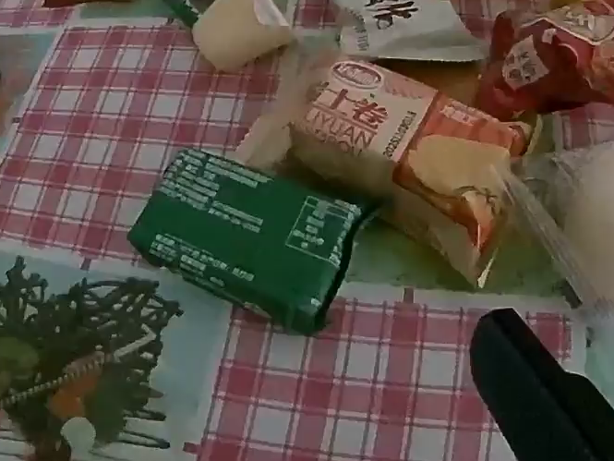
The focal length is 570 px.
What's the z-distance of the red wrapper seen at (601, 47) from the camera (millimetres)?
163 millimetres
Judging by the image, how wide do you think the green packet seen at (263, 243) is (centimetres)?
4.3 centimetres
